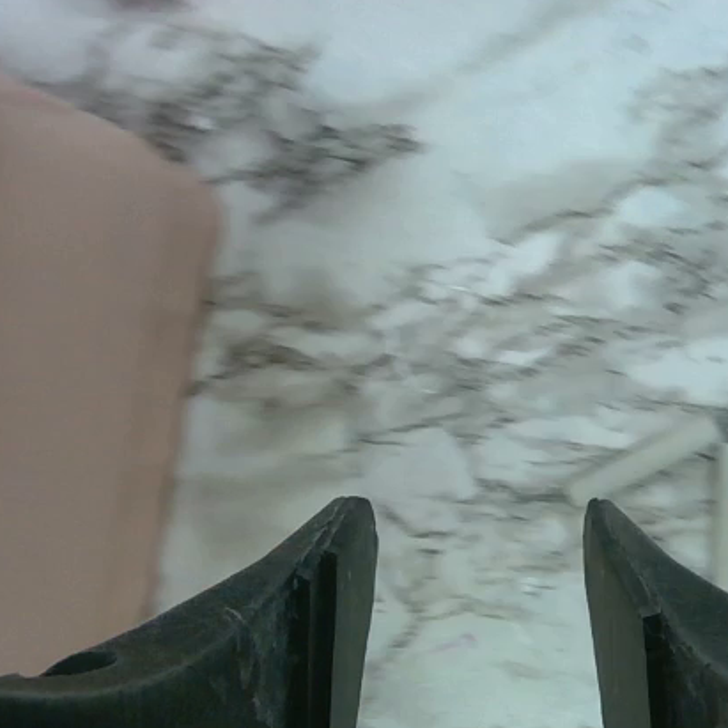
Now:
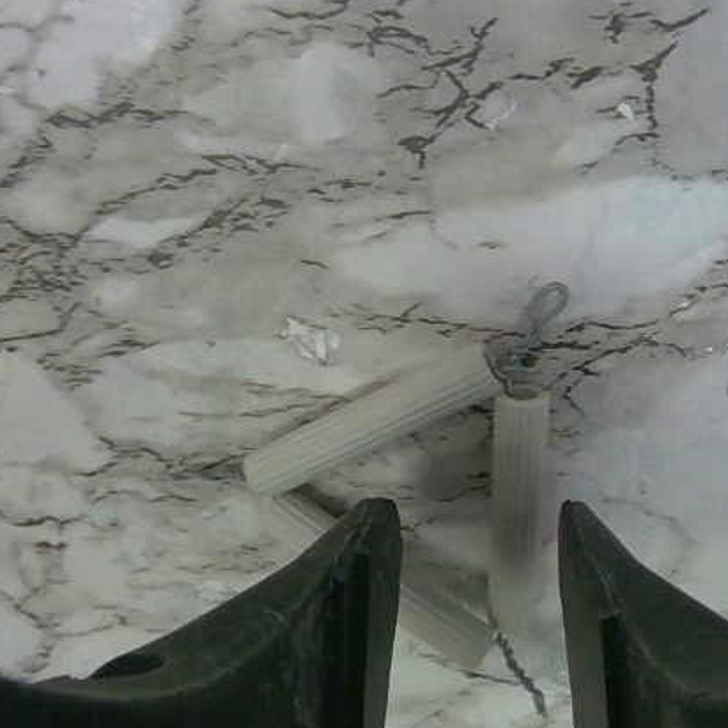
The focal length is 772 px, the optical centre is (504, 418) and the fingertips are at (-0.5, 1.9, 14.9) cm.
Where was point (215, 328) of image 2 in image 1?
[555, 410]
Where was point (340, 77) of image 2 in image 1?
[635, 276]
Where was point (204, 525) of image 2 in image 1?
[530, 537]
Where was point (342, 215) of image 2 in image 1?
[632, 345]
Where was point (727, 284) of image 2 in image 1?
out of view
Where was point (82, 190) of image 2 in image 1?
[494, 336]
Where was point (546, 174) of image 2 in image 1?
out of view
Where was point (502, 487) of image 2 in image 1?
[724, 509]
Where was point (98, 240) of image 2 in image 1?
[497, 362]
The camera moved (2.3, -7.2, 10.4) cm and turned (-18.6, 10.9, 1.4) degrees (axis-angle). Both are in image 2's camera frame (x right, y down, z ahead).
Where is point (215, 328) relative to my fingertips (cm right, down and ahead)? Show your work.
In image 1: (555, 410)
Lens distortion: small
Without the rotation = (555, 410) rotated by (18.6, -10.9, -1.4) degrees = (401, 148)
Disparity in x = 401 - 215 = 186 px
Pixels from centre = 401 - 504 = -103 px
Depth = (focal length · move right - pixels from centre · move ahead) / disparity = (772 · 2.3 - (-103) · 10.4) / 186 = (1775.6 - (-1071.2)) / 186 = 2846.8 / 186 = 15.3 cm
Right of the camera = (x - centre x) · depth / focal length = (215 - 504) · 15.3 / 772 = -5.7 cm
Down from the camera = (y - centre y) · depth / focal length = (328 - 418) · 15.3 / 772 = -1.8 cm
From the fingertips = (right, down, depth) - fingertips = (-5.7, -1.8, 15.3) - (-0.5, 1.9, 14.9) = (-5.2, -3.7, 0.4) cm
Between the fingers? no
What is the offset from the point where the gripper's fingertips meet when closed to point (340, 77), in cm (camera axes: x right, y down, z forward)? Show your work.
In image 1: (635, 276)
Lens distortion: small
Without the rotation = (635, 276) rotated by (18.6, -10.9, -1.4) degrees = (485, -8)
Disparity in x = 485 - 340 = 145 px
Pixels from centre = 485 - 504 = -19 px
Depth = (focal length · move right - pixels from centre · move ahead) / disparity = (772 · 2.3 - (-19) · 10.4) / 145 = (1775.6 - (-197.6)) / 145 = 1973.2 / 145 = 13.6 cm
Right of the camera = (x - centre x) · depth / focal length = (340 - 504) · 13.6 / 772 = -2.9 cm
Down from the camera = (y - centre y) · depth / focal length = (77 - 418) · 13.6 / 772 = -6.0 cm
From the fingertips = (right, down, depth) - fingertips = (-2.9, -6.0, 13.6) - (-0.5, 1.9, 14.9) = (-2.4, -7.9, -1.3) cm
Between the fingers? no
